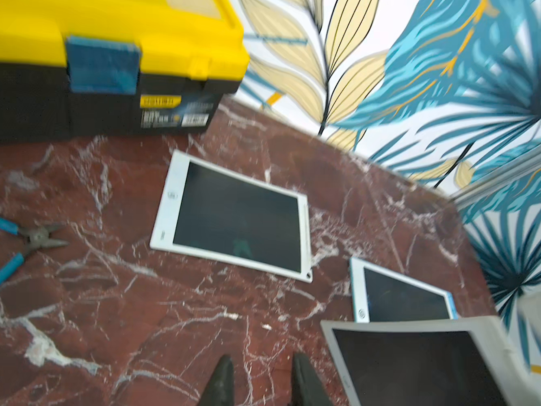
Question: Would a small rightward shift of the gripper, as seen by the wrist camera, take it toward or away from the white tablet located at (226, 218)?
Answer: Away from.

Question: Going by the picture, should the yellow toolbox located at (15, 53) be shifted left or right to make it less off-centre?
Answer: Right.

